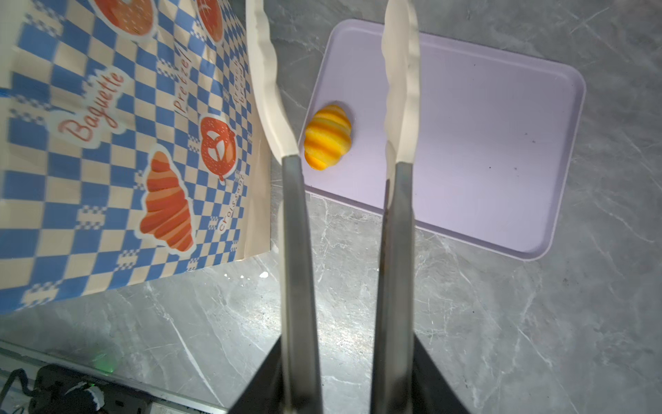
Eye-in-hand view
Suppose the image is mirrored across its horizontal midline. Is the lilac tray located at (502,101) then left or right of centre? right
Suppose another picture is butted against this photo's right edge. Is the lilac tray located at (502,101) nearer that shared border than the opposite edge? yes
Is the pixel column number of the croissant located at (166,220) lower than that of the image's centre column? yes
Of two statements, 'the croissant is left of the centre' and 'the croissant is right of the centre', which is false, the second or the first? the second
